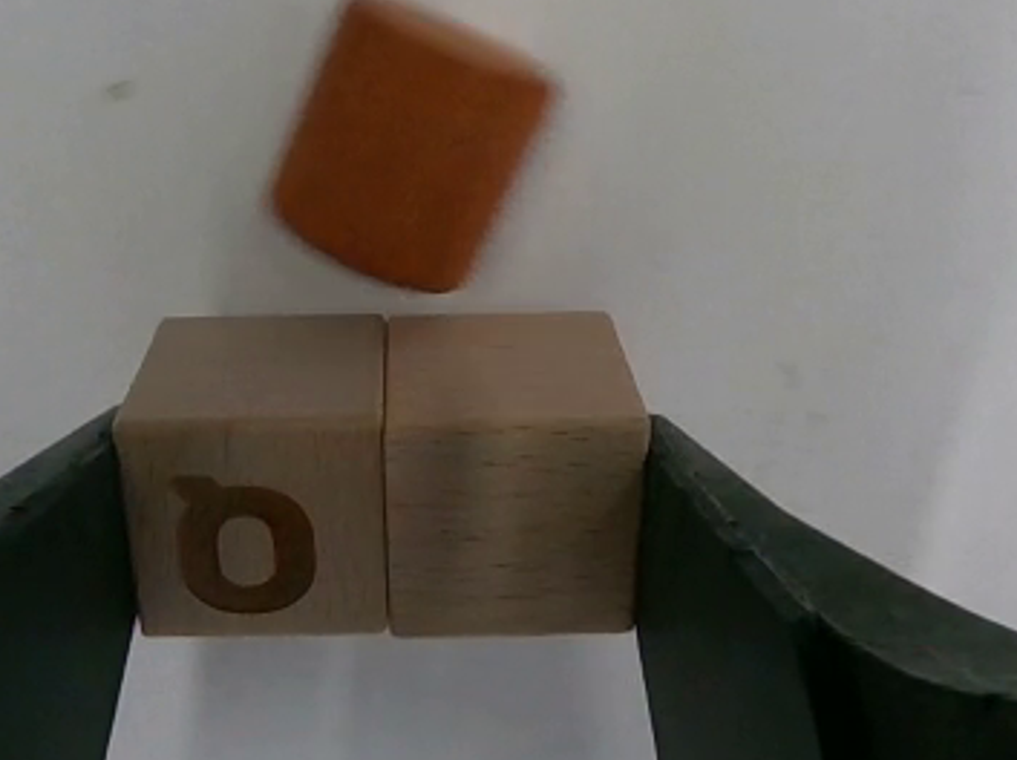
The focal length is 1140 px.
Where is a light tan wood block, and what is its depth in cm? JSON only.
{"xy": [517, 421], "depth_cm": 12.7}
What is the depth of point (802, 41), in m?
0.159
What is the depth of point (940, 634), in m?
0.077
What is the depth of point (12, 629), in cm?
10.0
